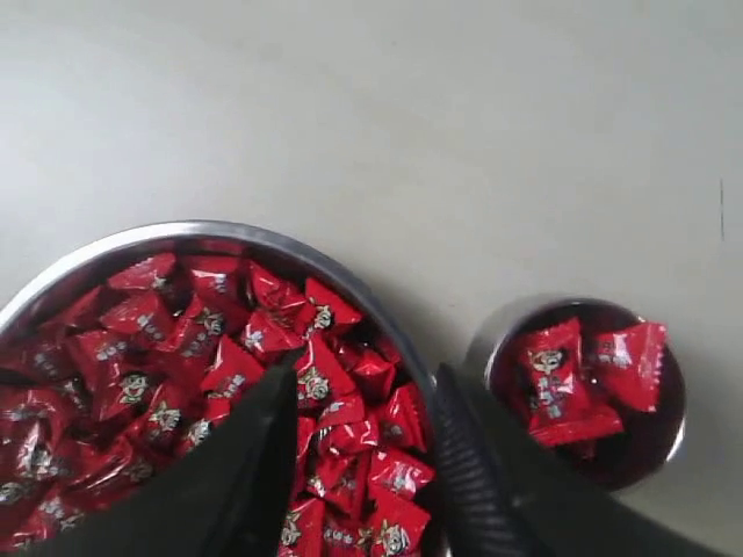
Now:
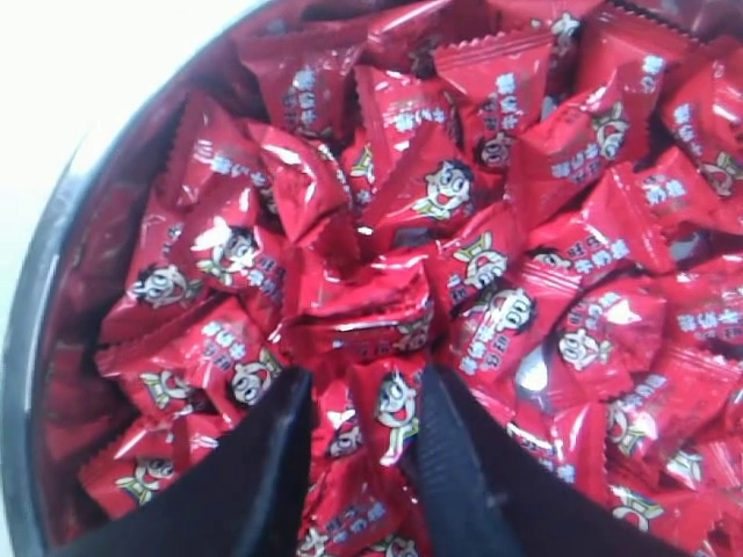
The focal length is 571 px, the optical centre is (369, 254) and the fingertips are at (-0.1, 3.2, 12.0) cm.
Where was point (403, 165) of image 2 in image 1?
[106, 381]
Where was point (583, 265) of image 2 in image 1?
[227, 393]
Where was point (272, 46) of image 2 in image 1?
[13, 354]
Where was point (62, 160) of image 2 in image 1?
out of view
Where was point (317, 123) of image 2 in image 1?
[59, 374]
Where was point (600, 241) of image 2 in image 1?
[228, 379]
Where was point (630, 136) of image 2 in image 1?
[227, 317]
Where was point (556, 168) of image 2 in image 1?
[185, 354]
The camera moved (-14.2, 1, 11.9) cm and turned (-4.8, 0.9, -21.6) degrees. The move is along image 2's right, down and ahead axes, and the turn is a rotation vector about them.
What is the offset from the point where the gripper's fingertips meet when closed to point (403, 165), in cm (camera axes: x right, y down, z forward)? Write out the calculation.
Match in image 1: (106, 381)
Lens distortion: small
Corrected for the turn = (106, 381) rotated by (4.8, -0.9, 21.6) degrees = (78, 227)
Parallax in x = 78 - 403 = -325 px
Pixels from centre = 78 - 369 = -291 px
Depth = (focal length * move right - pixels from centre * move ahead) / parallax = (571 * (-14.2) - (-291) * 11.9) / (-325) = (-8108.2 - (-3462.9)) / (-325) = -4645.3 / (-325) = 14.3 cm
Right of the camera = (x - centre x) * depth / focal length = (403 - 369) * 14.3 / 571 = 0.9 cm
Down from the camera = (y - centre y) * depth / focal length = (165 - 254) * 14.3 / 571 = -2.2 cm
From the fingertips = (right, down, depth) - fingertips = (0.9, -2.2, 14.3) - (-0.1, 3.2, 12.0) = (1.0, -5.4, 2.3) cm
Between the fingers? no
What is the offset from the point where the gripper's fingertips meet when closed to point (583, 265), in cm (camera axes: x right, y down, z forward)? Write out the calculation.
Match in image 1: (227, 393)
Lens distortion: small
Corrected for the turn = (227, 393) rotated by (4.8, -0.9, 21.6) degrees = (187, 282)
Parallax in x = 187 - 583 = -396 px
Pixels from centre = 187 - 369 = -182 px
Depth = (focal length * move right - pixels from centre * move ahead) / parallax = (571 * (-14.2) - (-182) * 11.9) / (-396) = (-8108.2 - (-2165.8)) / (-396) = -5942.4 / (-396) = 15.0 cm
Right of the camera = (x - centre x) * depth / focal length = (583 - 369) * 15.0 / 571 = 5.6 cm
Down from the camera = (y - centre y) * depth / focal length = (265 - 254) * 15.0 / 571 = 0.3 cm
From the fingertips = (right, down, depth) - fingertips = (5.6, 0.3, 15.0) - (-0.1, 3.2, 12.0) = (5.7, -2.9, 3.0) cm
Between the fingers? no
